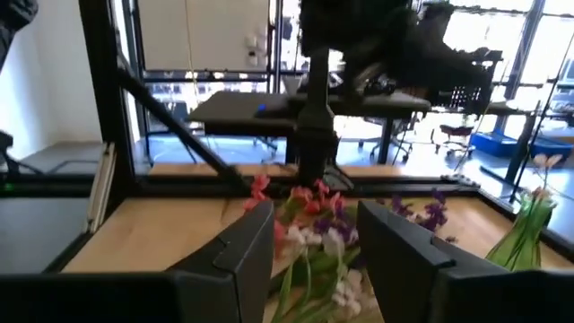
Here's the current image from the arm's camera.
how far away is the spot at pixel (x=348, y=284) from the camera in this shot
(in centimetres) 32.3 cm.
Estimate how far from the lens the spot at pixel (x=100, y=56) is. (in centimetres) 45.9 cm.
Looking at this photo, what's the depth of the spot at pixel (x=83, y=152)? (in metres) 2.818 m.
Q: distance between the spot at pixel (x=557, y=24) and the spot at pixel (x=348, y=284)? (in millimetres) 4341 mm.
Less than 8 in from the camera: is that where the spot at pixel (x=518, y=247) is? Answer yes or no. No.
